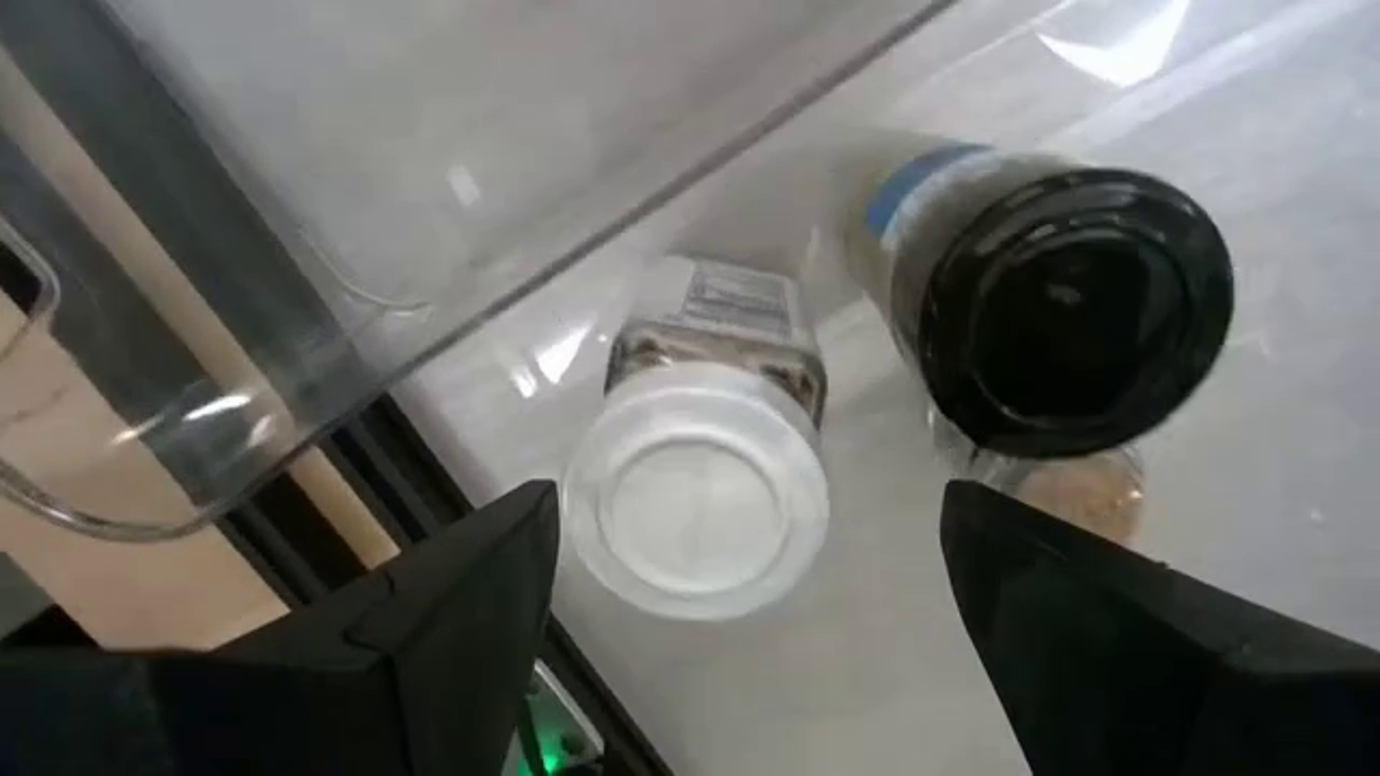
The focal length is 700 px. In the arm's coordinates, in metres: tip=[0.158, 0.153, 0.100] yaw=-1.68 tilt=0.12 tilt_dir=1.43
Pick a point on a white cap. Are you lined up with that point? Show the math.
White cap: at (693, 486)
Going straight down, the gripper lands at: (759, 515)
Error right in the picture ~ -0.010 m
Error up in the picture ~ 0.008 m
Picture right, in the arm's axes = (cos(yaw), sin(yaw)) = (cos(-1.68), sin(-1.68)) = (-0.109, -0.994)
Picture up, in the arm's axes = (-sin(yaw), cos(yaw)) = (0.994, -0.109)
Move = error right * picture right + error up * picture up = -0.010 * (-0.109, -0.994) + 0.008 * (0.994, -0.109) = (0.009, 0.009) m
New position = tip + move = (0.158, 0.153) + (0.009, 0.009) = (0.167, 0.162) m
Distance to move = sqrt(0.009**2 + 0.009**2) = 0.013 m
Lined up (within 0.02 m)? 0.013 < 0.02, so yes
